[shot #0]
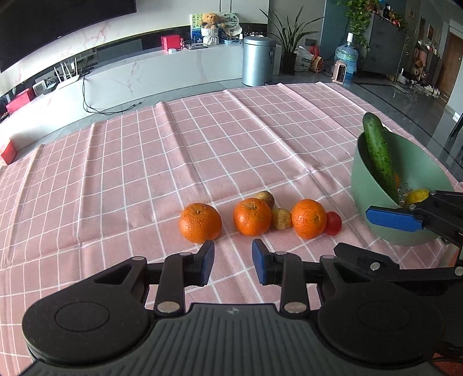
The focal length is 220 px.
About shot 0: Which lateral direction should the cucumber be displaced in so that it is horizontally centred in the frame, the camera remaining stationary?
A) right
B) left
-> B
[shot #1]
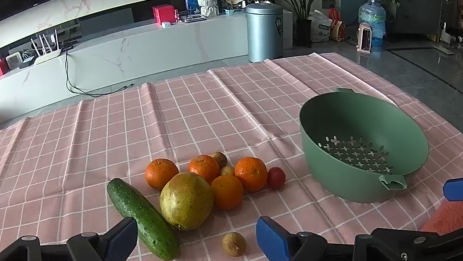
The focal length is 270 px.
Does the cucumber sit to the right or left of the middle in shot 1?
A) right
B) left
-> B
